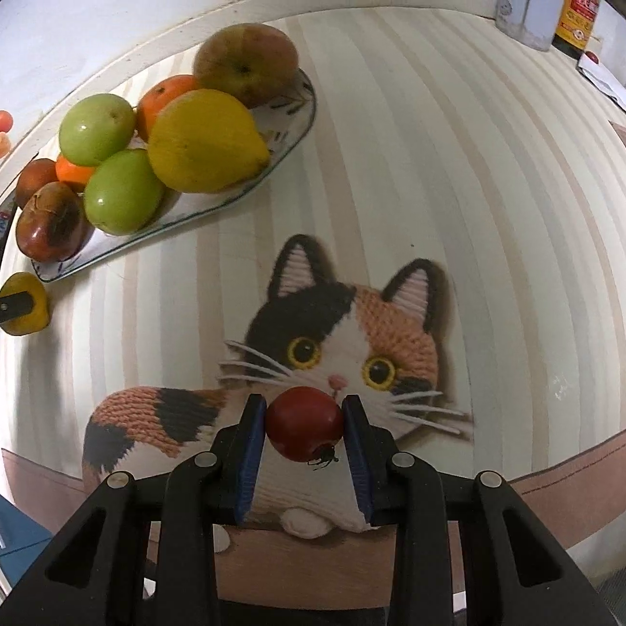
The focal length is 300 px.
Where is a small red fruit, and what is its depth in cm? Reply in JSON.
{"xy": [303, 420], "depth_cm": 10.4}
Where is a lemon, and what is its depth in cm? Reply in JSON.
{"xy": [207, 144], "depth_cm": 12.1}
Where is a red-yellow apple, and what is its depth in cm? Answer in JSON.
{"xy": [252, 74], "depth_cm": 12.2}
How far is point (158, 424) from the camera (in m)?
0.163
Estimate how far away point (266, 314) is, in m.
0.158
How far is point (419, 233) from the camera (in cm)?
14.8
